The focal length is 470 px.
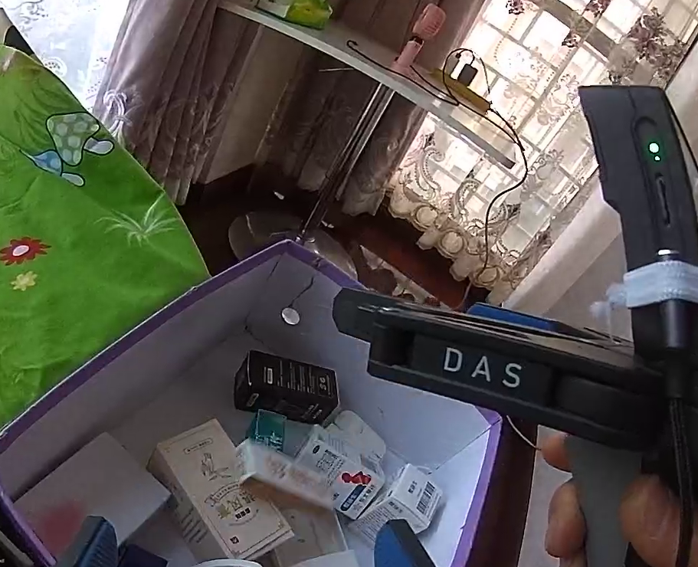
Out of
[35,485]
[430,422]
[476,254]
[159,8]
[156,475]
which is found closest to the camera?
[35,485]

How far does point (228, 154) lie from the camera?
1.47m

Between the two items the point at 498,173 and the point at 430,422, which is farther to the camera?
the point at 498,173

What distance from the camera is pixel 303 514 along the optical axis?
0.33 meters

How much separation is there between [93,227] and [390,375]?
27.1 cm

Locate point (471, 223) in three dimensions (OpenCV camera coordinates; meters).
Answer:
(0.444, -0.229, 1.667)

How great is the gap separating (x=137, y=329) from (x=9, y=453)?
10.5 cm

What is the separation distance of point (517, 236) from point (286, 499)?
4.986 ft

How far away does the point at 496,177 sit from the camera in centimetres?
156.9

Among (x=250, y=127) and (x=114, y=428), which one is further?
(x=250, y=127)

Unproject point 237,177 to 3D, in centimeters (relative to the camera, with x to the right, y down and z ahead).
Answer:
(-37.5, -38.5, 161.7)

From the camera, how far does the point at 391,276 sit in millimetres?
1874

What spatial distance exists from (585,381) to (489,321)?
0.127 feet

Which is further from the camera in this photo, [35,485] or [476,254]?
[476,254]

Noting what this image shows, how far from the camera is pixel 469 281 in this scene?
174.3cm

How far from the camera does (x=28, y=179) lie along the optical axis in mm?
308

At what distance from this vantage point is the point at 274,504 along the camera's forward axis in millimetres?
308

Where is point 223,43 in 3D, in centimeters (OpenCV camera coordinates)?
(-25.5, -58.7, 100.0)

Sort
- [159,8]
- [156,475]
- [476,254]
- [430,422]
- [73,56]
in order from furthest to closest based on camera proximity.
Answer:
[476,254] > [73,56] > [159,8] > [430,422] > [156,475]

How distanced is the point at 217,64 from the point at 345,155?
1.362ft

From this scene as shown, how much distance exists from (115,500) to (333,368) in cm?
23.9

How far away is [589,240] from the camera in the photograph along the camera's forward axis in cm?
136.0

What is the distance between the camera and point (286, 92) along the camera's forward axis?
153.9 cm
